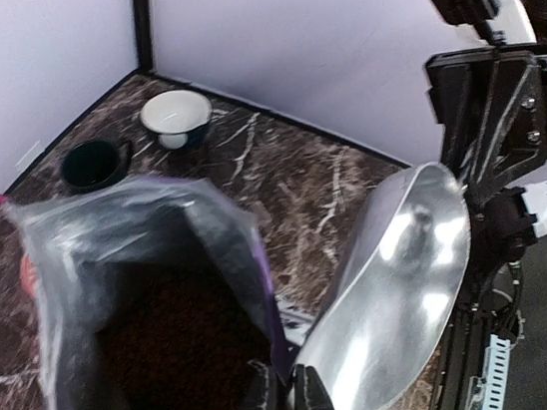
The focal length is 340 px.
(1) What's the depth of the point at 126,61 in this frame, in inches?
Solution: Roughly 26.3 inches.
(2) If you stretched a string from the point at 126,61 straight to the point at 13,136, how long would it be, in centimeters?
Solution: Roughly 31.4 centimeters.
